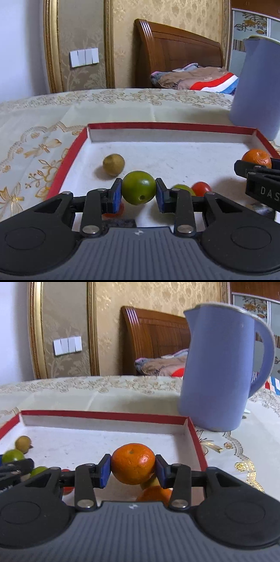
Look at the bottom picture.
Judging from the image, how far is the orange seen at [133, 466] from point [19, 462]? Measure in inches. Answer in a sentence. A string stretched from the orange seen at [133, 466] to point [19, 462] would measure 4.7 inches.
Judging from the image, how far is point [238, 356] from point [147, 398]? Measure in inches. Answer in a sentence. A string stretched from point [238, 356] to point [147, 398] would measure 9.1 inches.
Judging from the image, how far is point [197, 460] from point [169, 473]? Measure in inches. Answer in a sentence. A string stretched from point [197, 460] to point [169, 473] would measure 4.3 inches.
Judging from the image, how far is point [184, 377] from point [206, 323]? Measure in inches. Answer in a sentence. A string stretched from point [184, 377] to point [206, 323] would measure 4.9 inches.
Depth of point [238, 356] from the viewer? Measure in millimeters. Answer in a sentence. The camera sees point [238, 356] at a depth of 220 millimeters.
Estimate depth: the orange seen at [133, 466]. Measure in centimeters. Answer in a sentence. The orange seen at [133, 466] lies at roughly 12.2 centimeters from the camera.
